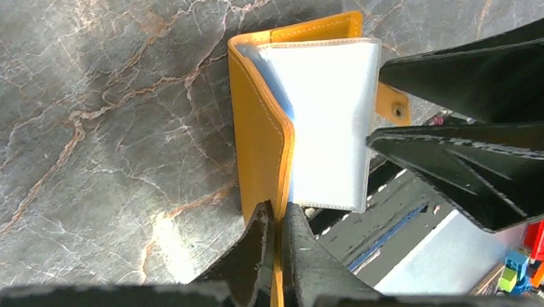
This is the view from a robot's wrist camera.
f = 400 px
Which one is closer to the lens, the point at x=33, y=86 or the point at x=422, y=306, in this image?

The point at x=422, y=306 is closer.

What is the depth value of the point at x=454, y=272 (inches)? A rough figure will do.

That's 21 inches.

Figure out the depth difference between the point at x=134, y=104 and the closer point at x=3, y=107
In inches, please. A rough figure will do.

Depth difference is 1 inch.

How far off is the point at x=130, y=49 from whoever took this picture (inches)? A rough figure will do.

It's roughly 6 inches from the lens.

